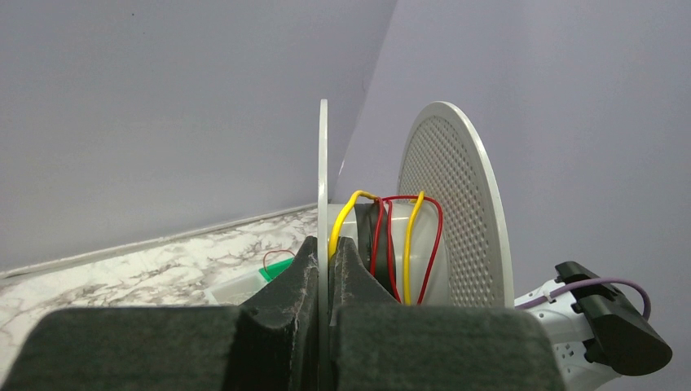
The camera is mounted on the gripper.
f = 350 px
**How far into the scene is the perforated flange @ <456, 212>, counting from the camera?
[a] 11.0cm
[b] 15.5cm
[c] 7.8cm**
b

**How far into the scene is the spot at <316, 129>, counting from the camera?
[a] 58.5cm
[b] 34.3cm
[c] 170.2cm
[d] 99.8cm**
d

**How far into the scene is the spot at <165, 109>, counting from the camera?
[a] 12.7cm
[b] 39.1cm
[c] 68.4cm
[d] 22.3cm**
c

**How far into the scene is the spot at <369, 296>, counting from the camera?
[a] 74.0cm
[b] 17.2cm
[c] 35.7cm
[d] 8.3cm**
d

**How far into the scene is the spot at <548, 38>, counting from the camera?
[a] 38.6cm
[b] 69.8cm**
b

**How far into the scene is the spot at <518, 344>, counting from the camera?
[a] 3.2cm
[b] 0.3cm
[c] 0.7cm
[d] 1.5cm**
a

